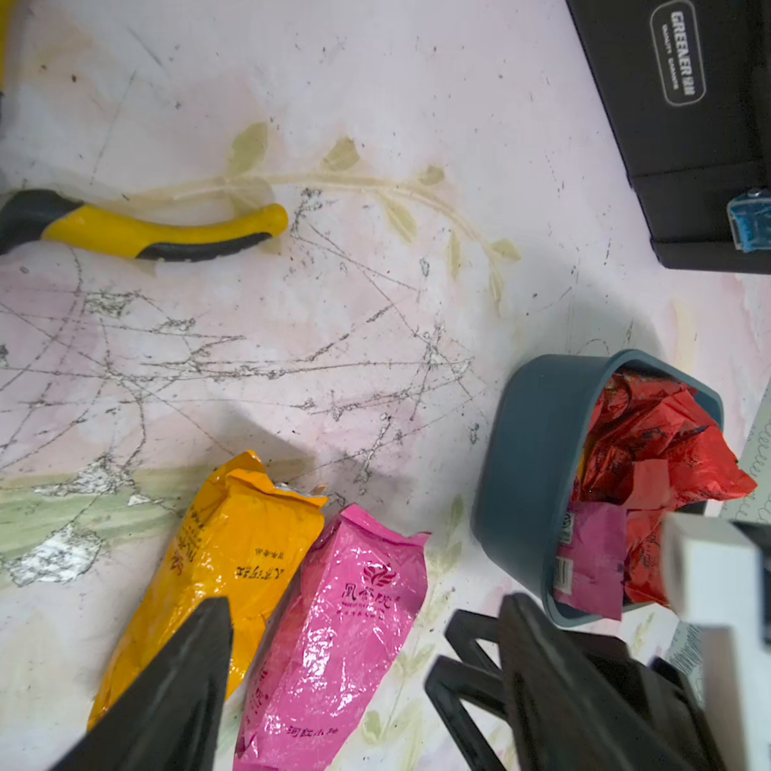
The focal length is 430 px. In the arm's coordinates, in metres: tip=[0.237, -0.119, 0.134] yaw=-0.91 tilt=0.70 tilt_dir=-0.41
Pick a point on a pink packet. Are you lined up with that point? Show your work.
Pink packet: pixel (590, 561)
Where the gripper would land, going straight down: (226, 483)
Error right in the image ≈ 0.173 m
Error up in the image ≈ -0.063 m
Image right, in the arm's axes = (cos(yaw), sin(yaw)) = (cos(-0.91), sin(-0.91)) = (0.614, -0.790)
Image up, in the arm's axes = (-sin(yaw), cos(yaw)) = (0.790, 0.614)
Move = error right × image right + error up × image up = 0.173 × (0.614, -0.790) + (-0.063) × (0.790, 0.614) = (0.056, -0.175) m
Goal = tip + move = (0.237, -0.119) + (0.056, -0.175) = (0.293, -0.294) m
Length of the move = √(0.056² + (-0.175)²) = 0.184 m
Lined up (within 0.02 m)? 0.184 ≥ 0.02, so no
